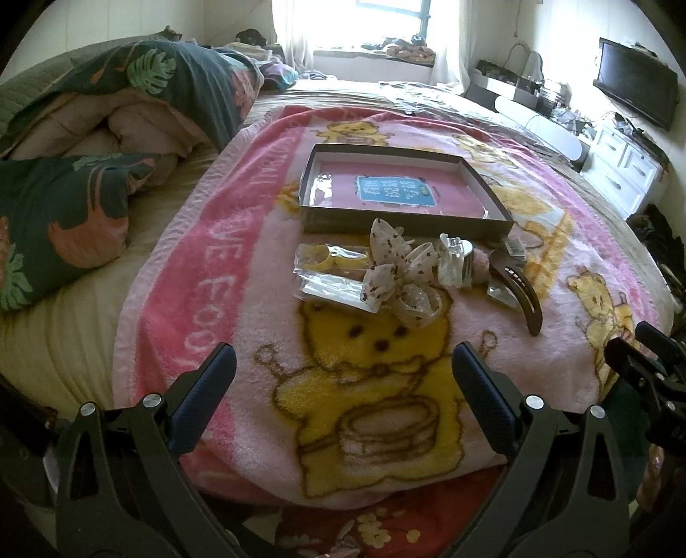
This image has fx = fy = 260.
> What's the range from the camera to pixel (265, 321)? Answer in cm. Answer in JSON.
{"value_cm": 23.6}
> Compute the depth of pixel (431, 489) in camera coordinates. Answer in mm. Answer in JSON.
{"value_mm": 176}
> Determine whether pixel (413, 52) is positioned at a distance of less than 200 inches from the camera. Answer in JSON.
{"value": true}
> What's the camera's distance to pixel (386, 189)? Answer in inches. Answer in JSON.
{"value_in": 15.9}
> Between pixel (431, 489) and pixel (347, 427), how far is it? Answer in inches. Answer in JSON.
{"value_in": 4.5}
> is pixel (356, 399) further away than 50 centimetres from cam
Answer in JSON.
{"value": false}
